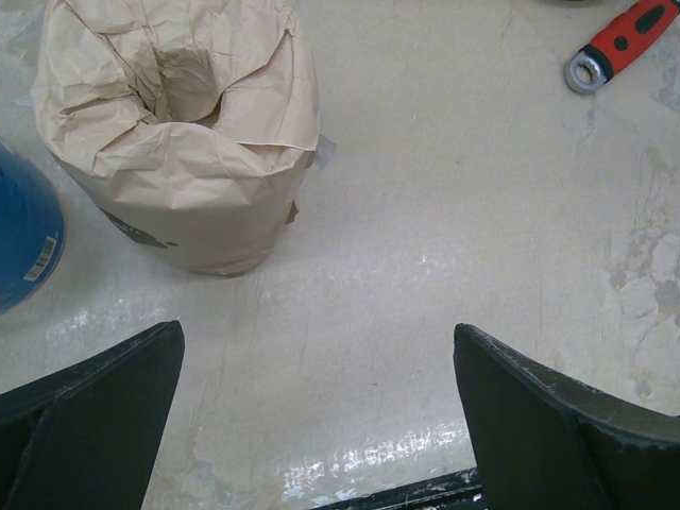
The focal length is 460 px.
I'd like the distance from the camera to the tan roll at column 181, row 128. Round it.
16 centimetres
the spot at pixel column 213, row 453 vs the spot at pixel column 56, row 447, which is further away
the spot at pixel column 213, row 453
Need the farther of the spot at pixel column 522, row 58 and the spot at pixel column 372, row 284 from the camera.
the spot at pixel column 522, row 58
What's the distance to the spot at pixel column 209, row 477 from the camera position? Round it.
26 centimetres
